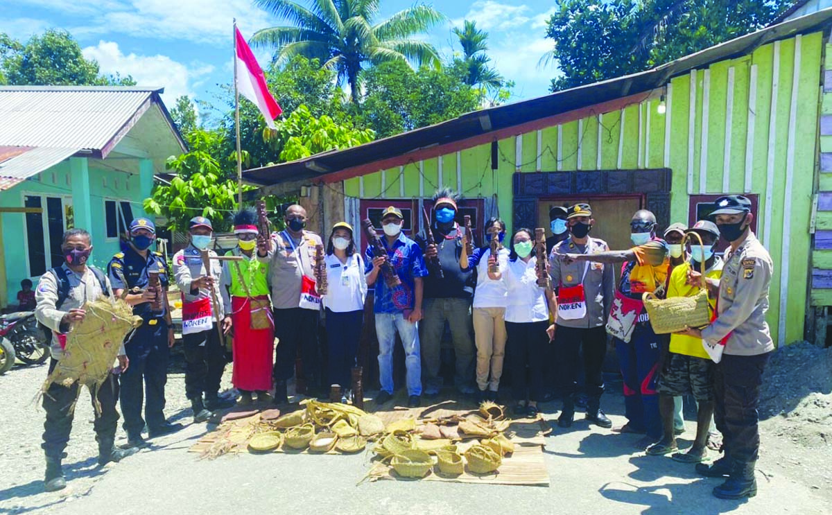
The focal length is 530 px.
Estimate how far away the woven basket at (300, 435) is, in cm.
452.0
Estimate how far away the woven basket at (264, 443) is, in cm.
451.6
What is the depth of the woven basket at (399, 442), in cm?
426.2
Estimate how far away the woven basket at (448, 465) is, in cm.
397.1
